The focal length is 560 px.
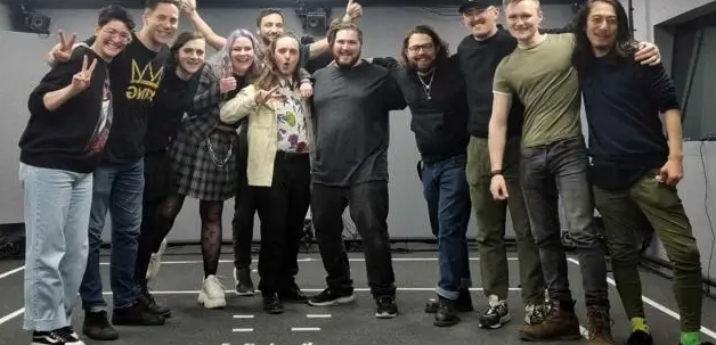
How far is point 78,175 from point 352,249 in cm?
317

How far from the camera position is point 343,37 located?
2.78m

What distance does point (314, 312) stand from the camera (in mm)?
2977

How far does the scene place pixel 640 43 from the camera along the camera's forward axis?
6.87ft

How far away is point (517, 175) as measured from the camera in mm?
2497

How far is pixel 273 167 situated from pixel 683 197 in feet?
9.57

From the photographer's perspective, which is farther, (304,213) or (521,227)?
(304,213)

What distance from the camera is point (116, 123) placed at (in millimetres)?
2531

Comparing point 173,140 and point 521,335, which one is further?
point 173,140

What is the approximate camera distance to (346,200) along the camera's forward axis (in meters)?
2.95

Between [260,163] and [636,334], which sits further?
[260,163]

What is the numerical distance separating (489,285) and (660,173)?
3.12 feet

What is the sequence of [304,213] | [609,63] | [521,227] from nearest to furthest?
1. [609,63]
2. [521,227]
3. [304,213]

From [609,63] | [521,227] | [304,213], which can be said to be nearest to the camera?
[609,63]

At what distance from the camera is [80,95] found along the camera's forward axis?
229 centimetres

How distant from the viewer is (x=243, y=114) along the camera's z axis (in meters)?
2.82

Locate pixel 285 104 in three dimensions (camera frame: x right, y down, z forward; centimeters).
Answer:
(-37, -36, 291)

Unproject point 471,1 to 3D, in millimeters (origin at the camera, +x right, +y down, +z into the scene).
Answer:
(513, -773, 2485)

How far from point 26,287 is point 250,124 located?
120 cm

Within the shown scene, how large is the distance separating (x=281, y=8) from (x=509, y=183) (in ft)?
12.1

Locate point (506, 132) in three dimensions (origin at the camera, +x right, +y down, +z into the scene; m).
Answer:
(0.66, -0.18, 2.44)

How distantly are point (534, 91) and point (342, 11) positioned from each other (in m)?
3.53

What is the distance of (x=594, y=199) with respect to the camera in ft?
7.34
